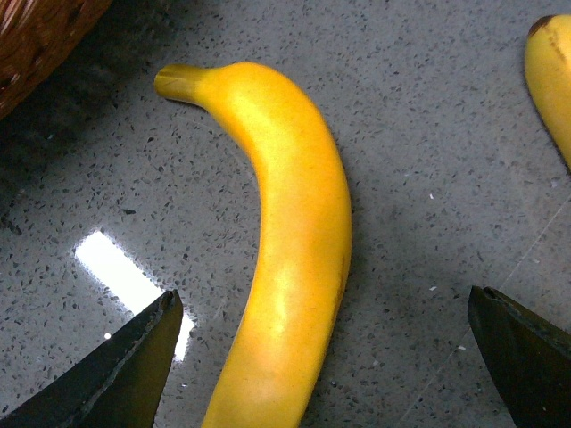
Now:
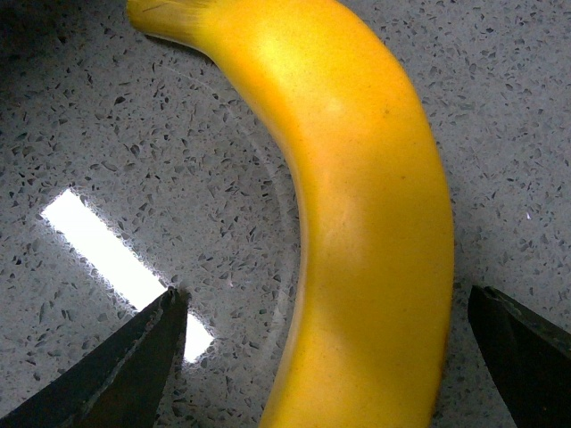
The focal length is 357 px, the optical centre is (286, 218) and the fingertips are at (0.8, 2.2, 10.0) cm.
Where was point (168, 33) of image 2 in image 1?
[179, 96]
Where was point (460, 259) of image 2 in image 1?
[382, 229]
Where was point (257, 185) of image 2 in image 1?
[239, 186]
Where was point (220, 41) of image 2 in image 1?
[209, 99]
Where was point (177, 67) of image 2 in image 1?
[185, 116]
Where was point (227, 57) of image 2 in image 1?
[213, 108]
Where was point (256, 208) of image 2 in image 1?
[239, 201]
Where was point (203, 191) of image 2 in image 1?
[205, 192]
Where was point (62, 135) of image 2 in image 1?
[116, 163]
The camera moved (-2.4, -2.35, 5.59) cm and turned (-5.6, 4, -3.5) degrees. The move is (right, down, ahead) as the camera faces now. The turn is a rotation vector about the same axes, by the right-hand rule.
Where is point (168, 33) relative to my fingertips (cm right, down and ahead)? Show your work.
Match in image 1: (179, 96)
Lens distortion: small, but the point shifts too little to triangulate reliably
Estimated depth ≈ 10.5 cm
Right of the camera = (x - centre x) × depth / focal length = (168 - 286) × 10.5 / 357 = -3.5 cm
Down from the camera = (y - centre y) × depth / focal length = (33 - 218) × 10.5 / 357 = -5.4 cm
From the fingertips = (right, down, depth) - fingertips = (-3.5, -5.4, 10.5) - (0.8, 2.2, 10.0) = (-4.3, -7.6, 0.5) cm
Between the fingers? no
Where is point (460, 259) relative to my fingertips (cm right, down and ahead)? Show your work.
Match in image 1: (382, 229)
Lens distortion: small
With the camera's turn undone = (382, 229) rotated by (5.6, -4, 3.5) degrees = (356, 199)
Shift in x = 356 - 460 = -104 px
Pixels from centre = 356 - 286 = 70 px
Depth = (focal length × move right - pixels from centre × move ahead) / shift = (357 × (-2.4) - 70 × 5.59) / (-104) = (-856.8 - 391.3) / (-104) = -1248.1 / (-104) = 12.0 cm
Right of the camera = (x - centre x) × depth / focal length = (460 - 286) × 12.0 / 357 = 5.8 cm
Down from the camera = (y - centre y) × depth / focal length = (259 - 218) × 12.0 / 357 = 1.4 cm
From the fingertips = (right, down, depth) - fingertips = (5.8, 1.4, 12.0) - (0.8, 2.2, 10.0) = (5.0, -0.8, 2.0) cm
Between the fingers? no
